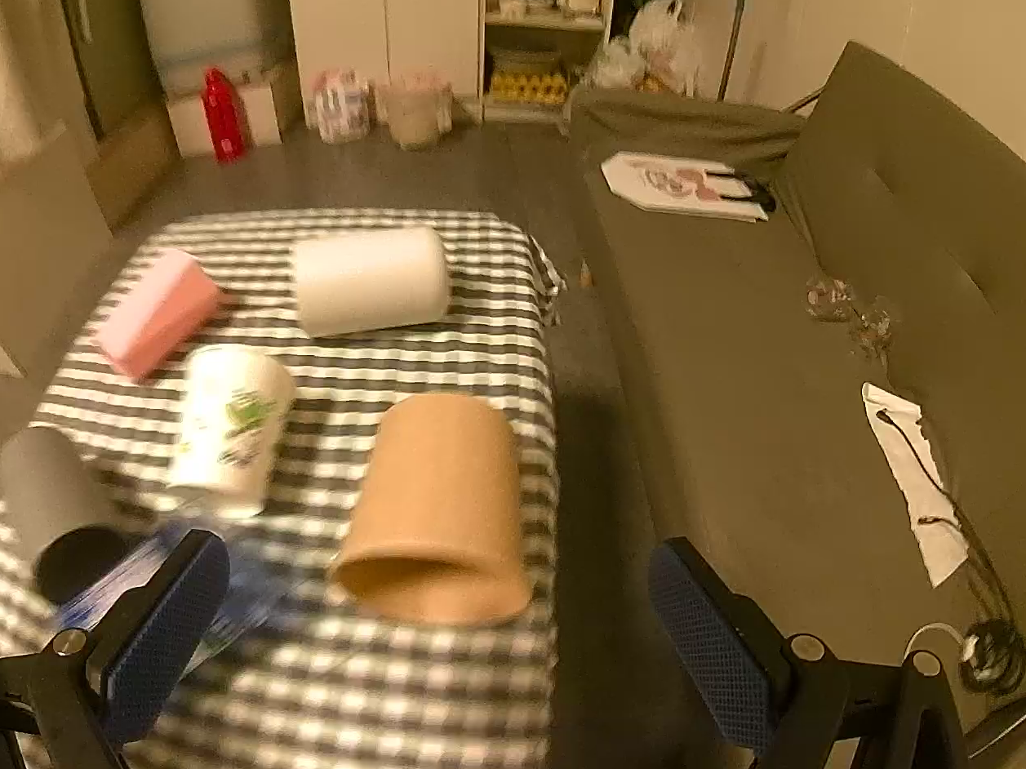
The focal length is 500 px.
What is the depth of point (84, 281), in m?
1.24
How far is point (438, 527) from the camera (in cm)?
18.2
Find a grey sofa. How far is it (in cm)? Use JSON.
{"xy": [809, 349], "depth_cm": 61.6}
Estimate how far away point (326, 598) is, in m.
0.24
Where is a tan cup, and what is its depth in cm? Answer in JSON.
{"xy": [437, 508], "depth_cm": 18.9}
